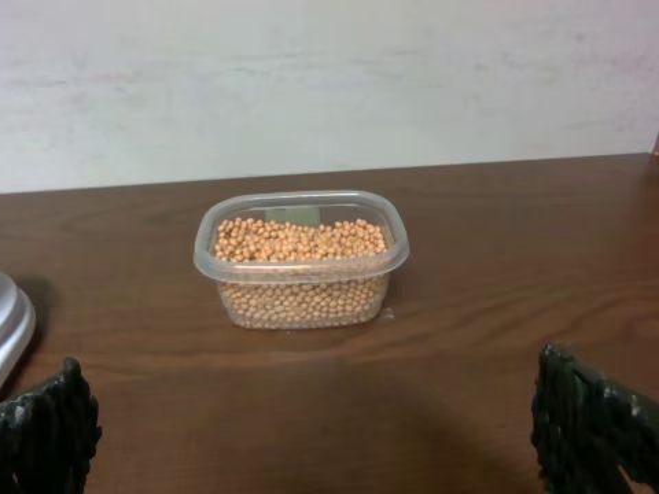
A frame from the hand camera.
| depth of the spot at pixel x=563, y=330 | 35.2 centimeters. |
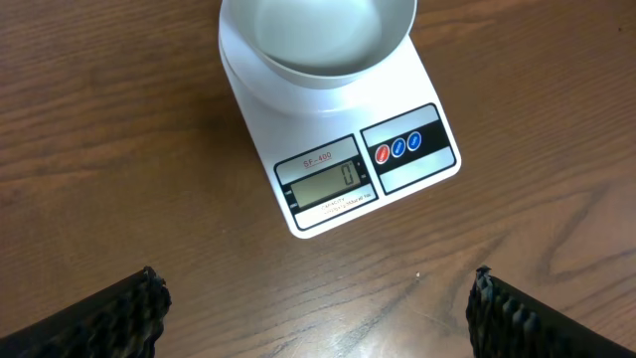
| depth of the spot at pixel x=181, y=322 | 24.1 centimeters. |
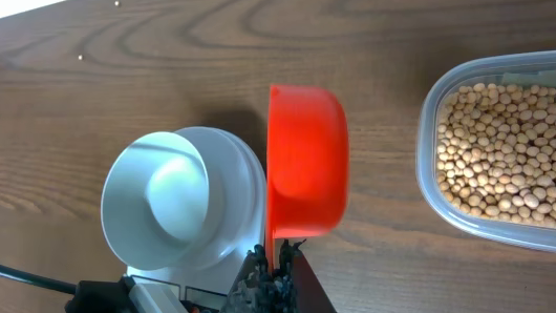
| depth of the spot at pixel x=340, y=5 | 36.0 centimeters. |
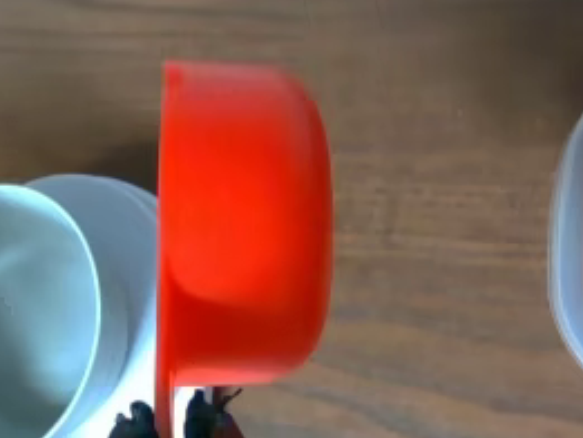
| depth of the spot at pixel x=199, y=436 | 8.5 centimeters. |
